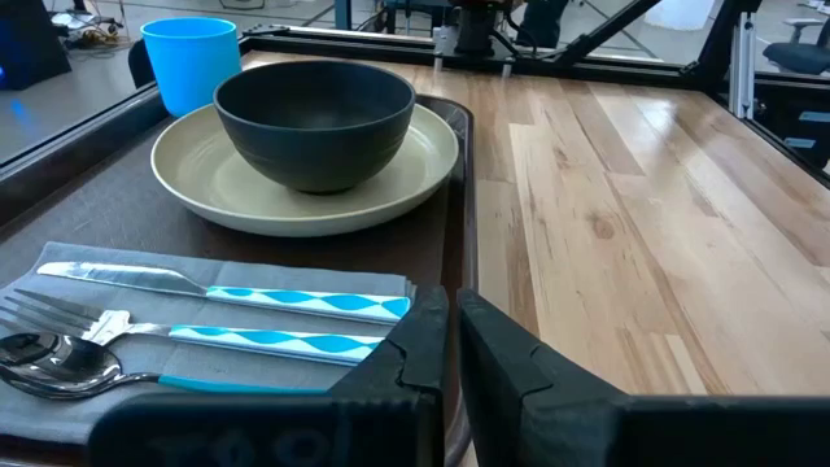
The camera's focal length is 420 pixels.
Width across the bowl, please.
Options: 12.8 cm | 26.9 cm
12.8 cm
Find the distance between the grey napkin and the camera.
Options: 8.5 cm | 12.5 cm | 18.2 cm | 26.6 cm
18.2 cm
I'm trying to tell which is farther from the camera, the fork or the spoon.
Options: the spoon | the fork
the fork
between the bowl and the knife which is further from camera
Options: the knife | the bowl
the bowl
